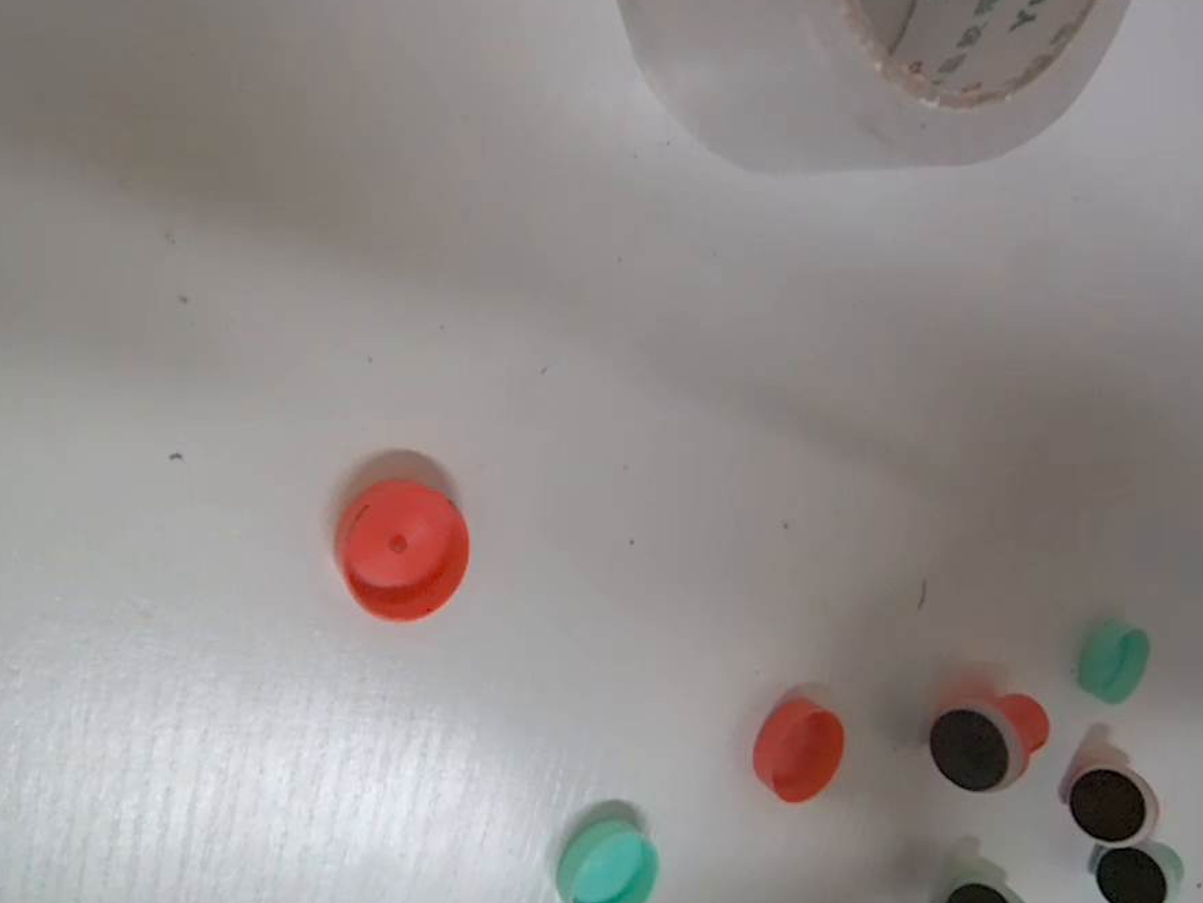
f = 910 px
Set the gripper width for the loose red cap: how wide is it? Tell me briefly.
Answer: 2.7 cm
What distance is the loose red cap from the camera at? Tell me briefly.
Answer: Somewhere near 18.5 cm.
